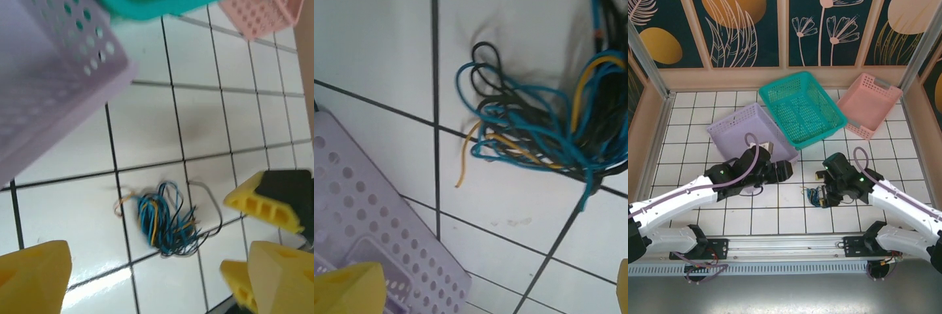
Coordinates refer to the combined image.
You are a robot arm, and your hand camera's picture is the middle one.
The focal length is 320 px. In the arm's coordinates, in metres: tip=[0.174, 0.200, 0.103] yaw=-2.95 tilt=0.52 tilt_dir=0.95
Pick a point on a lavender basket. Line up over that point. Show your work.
Lavender basket: pixel (332, 204)
Spot straight below the gripper: (569, 105)
Offset right in the image ≈ -0.139 m
Offset up in the image ≈ -0.087 m
Image right, in the arm's axes = (cos(yaw), sin(yaw)) = (cos(-2.95), sin(-2.95)) = (-0.982, -0.190)
Image up, in the arm's axes = (-sin(yaw), cos(yaw)) = (0.190, -0.982)
Move = offset right · image right + offset up · image up = -0.139 · (-0.982, -0.190) + (-0.087) · (0.190, -0.982) = (0.120, 0.112) m
Target = tip + move = (0.174, 0.200) + (0.120, 0.112) = (0.294, 0.312) m
Length of the move = √(0.120² + 0.112²) = 0.164 m
Lined up before the move (within 0.02 m)? 0.164 ≥ 0.02, so no
